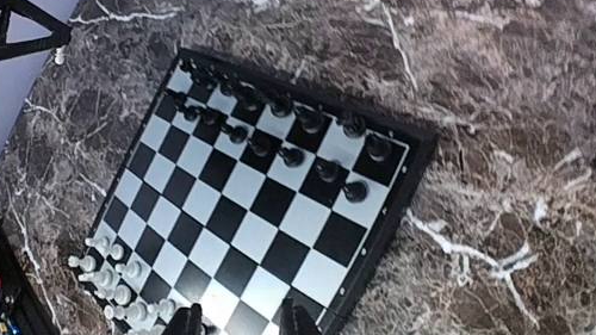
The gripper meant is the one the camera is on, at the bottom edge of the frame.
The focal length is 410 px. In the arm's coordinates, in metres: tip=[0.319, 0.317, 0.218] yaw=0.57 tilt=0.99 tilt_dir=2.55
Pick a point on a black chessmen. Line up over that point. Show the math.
Black chessmen: at (354, 190)
Going straight down, the gripper lands at: (394, 294)
Gap right in the picture ≈ -0.018 m
Gap up in the picture ≈ 0.074 m
Picture right, in the arm's axes = (cos(yaw), sin(yaw)) = (cos(0.57), sin(0.57)) = (0.842, 0.540)
Picture up, in the arm's axes = (-sin(yaw), cos(yaw)) = (-0.540, 0.842)
Move = gap right × picture right + gap up × picture up = -0.018 × (0.842, 0.540) + 0.074 × (-0.540, 0.842) = (-0.055, 0.053) m
Goal = tip + move = (0.319, 0.317) + (-0.055, 0.053) = (0.264, 0.370) m
Distance to move = √((-0.055)² + 0.053²) = 0.076 m
Lined up to begin with (within 0.02 m)? 0.076 ≥ 0.02, so no
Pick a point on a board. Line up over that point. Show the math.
Board: at (235, 231)
Going straight down, the gripper lands at: (394, 294)
Gap right in the picture ≈ -0.122 m
Gap up in the picture ≈ 0.057 m
Picture right, in the arm's axes = (cos(yaw), sin(yaw)) = (cos(0.57), sin(0.57)) = (0.842, 0.540)
Picture up, in the arm's axes = (-sin(yaw), cos(yaw)) = (-0.540, 0.842)
Move = gap right × picture right + gap up × picture up = -0.122 × (0.842, 0.540) + 0.057 × (-0.540, 0.842) = (-0.134, -0.018) m
Goal = tip + move = (0.319, 0.317) + (-0.134, -0.018) = (0.185, 0.299) m
Distance to move = √((-0.134)² + (-0.018)²) = 0.135 m
Lined up to begin with (within 0.02 m)? 0.135 ≥ 0.02, so no
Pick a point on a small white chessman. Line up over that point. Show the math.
Small white chessman: at (132, 270)
Going straight down, the gripper lands at: (394, 294)
Gap right in the picture ≈ -0.235 m
Gap up in the picture ≈ 0.025 m
Picture right, in the arm's axes = (cos(yaw), sin(yaw)) = (cos(0.57), sin(0.57)) = (0.842, 0.540)
Picture up, in the arm's axes = (-sin(yaw), cos(yaw)) = (-0.540, 0.842)
Move = gap right × picture right + gap up × picture up = -0.235 × (0.842, 0.540) + 0.025 × (-0.540, 0.842) = (-0.211, -0.106) m
Goal = tip + move = (0.319, 0.317) + (-0.211, -0.106) = (0.108, 0.211) m
Distance to move = √((-0.211)² + (-0.106)²) = 0.236 m
Lined up to begin with (within 0.02 m)? 0.236 ≥ 0.02, so no
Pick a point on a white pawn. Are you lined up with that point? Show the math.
White pawn: at (87, 264)
Going straight down, the gripper lands at: (394, 294)
Gap right in the picture ≈ -0.306 m
Gap up in the picture ≈ 0.029 m
Picture right, in the arm's axes = (cos(yaw), sin(yaw)) = (cos(0.57), sin(0.57)) = (0.842, 0.540)
Picture up, in the arm's axes = (-sin(yaw), cos(yaw)) = (-0.540, 0.842)
Move = gap right × picture right + gap up × picture up = -0.306 × (0.842, 0.540) + 0.029 × (-0.540, 0.842) = (-0.273, -0.141) m
Goal = tip + move = (0.319, 0.317) + (-0.273, -0.141) = (0.046, 0.176) m
Distance to move = √((-0.273)² + (-0.141)²) = 0.307 m
Lined up (within 0.02 m)? 0.307 ≥ 0.02, so no
